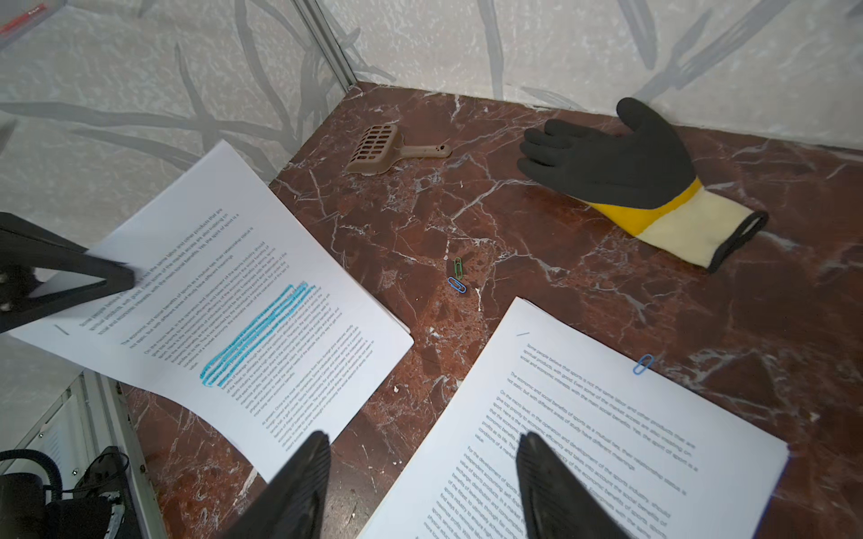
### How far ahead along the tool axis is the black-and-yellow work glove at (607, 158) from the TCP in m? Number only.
0.284

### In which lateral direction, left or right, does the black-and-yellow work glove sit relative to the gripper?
right

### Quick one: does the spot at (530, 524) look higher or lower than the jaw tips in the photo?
lower

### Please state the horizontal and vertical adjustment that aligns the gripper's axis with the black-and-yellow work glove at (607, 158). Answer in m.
0.198 to the right, 0.043 up

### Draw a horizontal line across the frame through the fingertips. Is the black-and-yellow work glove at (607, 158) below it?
no

